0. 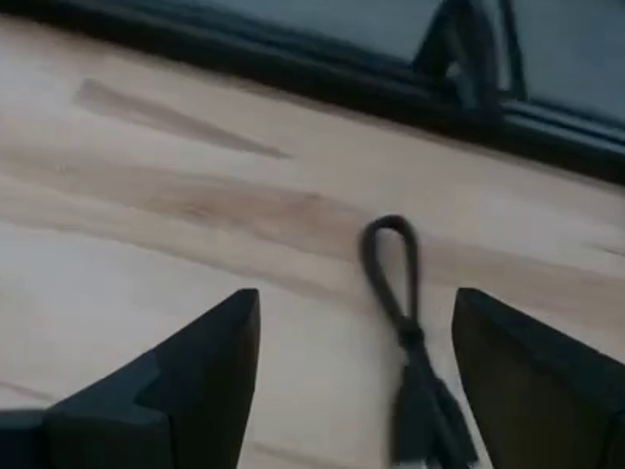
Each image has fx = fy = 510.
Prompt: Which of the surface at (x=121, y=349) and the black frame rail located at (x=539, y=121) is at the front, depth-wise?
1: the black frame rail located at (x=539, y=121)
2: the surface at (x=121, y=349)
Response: 2

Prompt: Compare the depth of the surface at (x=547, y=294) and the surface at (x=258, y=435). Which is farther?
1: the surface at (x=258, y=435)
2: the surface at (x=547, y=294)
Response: 2

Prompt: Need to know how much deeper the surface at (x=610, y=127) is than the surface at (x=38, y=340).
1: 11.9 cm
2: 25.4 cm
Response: 1

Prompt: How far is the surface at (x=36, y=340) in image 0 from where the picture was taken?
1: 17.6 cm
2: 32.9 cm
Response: 1

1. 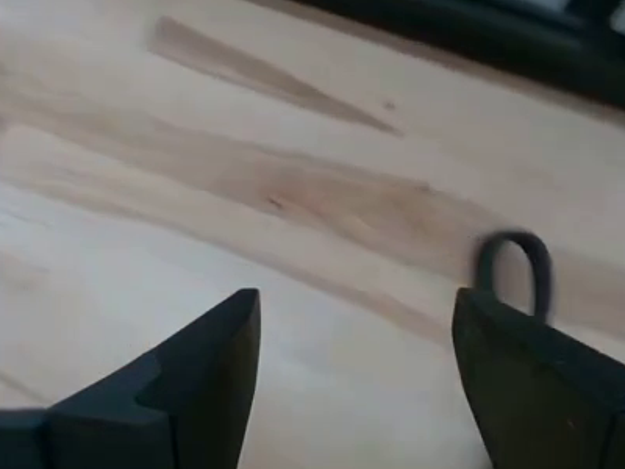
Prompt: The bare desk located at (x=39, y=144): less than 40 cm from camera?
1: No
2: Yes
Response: 2

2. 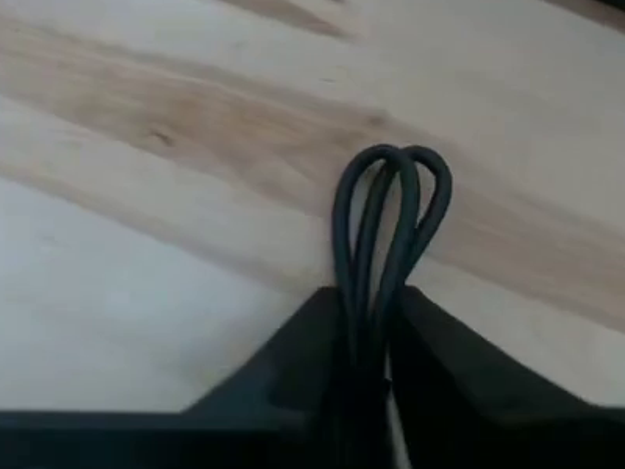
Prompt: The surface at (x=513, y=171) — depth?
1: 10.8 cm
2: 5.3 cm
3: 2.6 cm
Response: 1

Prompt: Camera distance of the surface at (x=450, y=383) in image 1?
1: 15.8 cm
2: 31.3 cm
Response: 1

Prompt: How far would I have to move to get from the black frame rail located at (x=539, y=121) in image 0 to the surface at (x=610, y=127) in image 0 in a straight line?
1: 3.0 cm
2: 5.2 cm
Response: 2

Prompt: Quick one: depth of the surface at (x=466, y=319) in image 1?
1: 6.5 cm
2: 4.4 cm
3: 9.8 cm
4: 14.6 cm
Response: 3

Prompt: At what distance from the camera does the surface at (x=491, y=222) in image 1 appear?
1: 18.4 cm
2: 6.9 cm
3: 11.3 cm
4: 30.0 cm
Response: 1

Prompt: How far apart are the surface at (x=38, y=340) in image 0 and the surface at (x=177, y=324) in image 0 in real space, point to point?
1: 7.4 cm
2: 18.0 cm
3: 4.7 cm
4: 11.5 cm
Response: 3

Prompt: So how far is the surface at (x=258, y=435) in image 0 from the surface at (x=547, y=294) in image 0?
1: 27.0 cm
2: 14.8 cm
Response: 2

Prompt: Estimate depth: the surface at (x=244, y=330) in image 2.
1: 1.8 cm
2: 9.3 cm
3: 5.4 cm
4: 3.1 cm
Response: 2

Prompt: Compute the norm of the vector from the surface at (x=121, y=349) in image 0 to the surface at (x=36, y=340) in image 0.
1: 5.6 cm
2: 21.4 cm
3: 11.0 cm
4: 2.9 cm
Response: 4

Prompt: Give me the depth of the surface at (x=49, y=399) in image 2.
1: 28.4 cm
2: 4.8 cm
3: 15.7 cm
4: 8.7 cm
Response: 4

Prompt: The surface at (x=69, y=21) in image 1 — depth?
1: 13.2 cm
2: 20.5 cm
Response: 2

